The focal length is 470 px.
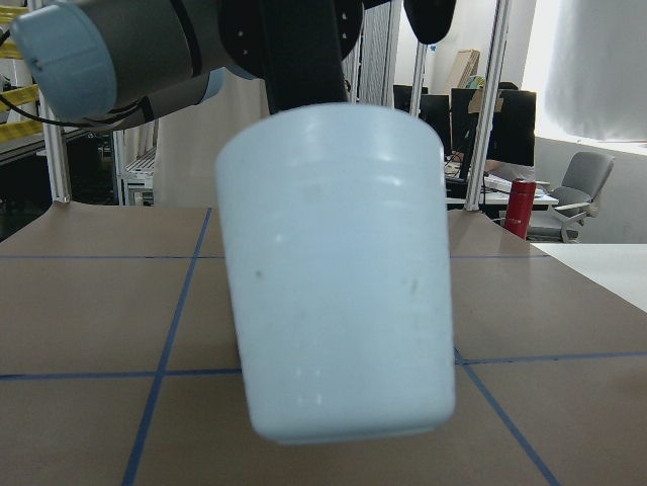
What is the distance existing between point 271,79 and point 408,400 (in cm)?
13.6

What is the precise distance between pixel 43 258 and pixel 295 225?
0.943 meters

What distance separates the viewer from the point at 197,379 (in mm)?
571

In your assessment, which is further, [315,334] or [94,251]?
[94,251]

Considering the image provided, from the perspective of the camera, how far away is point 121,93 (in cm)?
34.9

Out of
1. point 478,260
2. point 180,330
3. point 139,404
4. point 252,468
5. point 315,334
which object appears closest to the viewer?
point 315,334

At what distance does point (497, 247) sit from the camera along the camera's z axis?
1117mm

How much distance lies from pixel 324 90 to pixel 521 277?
2.815 feet

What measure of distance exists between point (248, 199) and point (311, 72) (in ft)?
0.251

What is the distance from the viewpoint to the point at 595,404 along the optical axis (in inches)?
22.24

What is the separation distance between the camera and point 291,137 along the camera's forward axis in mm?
138

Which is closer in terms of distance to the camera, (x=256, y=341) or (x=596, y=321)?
(x=256, y=341)

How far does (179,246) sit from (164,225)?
16.2cm

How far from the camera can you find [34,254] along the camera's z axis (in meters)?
0.919

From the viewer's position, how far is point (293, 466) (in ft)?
1.475

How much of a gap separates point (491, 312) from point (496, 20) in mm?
857

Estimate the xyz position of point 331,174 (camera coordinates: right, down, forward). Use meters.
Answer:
(0.002, -0.019, 0.133)

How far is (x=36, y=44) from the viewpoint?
0.313 metres

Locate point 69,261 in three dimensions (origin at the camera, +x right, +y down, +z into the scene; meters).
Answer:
(-0.490, 0.039, 0.897)

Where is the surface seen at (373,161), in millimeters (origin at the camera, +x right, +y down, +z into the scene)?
(14, -23, 138)

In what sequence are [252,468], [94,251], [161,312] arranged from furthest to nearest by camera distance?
1. [94,251]
2. [161,312]
3. [252,468]

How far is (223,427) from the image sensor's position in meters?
0.494
